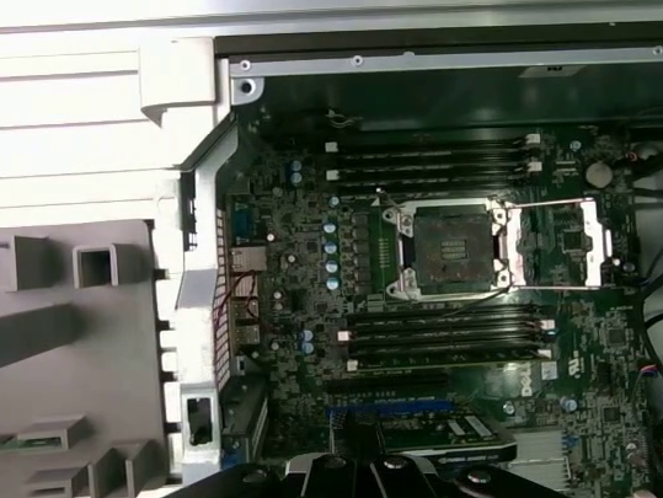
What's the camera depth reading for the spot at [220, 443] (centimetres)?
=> 21.4 cm
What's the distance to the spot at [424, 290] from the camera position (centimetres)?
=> 36.4 cm
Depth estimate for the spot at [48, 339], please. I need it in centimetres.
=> 34.1 cm
